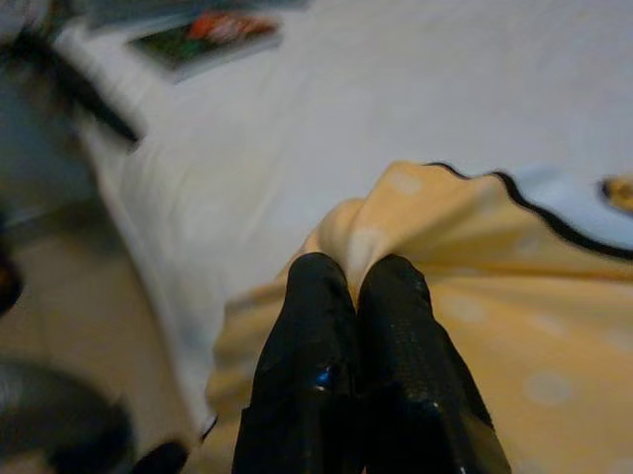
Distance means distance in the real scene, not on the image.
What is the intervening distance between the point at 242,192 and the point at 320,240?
0.328 m

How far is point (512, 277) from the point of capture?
12.2cm

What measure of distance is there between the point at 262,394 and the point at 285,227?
1.041 feet

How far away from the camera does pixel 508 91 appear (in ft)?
1.793

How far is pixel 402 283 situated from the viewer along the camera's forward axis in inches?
3.12

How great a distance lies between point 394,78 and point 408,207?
1.677ft

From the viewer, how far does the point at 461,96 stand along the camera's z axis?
535 millimetres

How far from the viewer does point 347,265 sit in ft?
0.286

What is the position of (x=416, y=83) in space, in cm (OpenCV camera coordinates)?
(13.9, -20.9, 55.4)

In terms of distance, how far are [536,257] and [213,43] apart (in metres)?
0.606

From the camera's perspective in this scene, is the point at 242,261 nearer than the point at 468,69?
Yes

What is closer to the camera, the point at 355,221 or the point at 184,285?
the point at 355,221

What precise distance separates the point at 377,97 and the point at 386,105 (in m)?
0.021

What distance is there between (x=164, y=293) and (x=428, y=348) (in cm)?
39.2

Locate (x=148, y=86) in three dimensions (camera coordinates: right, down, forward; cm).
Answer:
(-22.4, -19.8, 53.6)

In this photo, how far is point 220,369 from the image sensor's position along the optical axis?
13.7 cm

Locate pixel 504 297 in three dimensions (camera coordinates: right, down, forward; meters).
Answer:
(0.056, 0.019, 0.119)

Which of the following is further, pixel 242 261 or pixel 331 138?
pixel 331 138

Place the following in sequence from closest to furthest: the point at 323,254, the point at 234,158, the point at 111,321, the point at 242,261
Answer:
the point at 323,254
the point at 242,261
the point at 234,158
the point at 111,321

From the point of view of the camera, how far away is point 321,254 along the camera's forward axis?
3.59 inches

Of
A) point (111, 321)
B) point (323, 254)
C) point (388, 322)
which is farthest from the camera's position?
point (111, 321)

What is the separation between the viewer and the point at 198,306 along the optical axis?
14.50 inches

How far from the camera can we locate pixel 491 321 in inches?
4.43
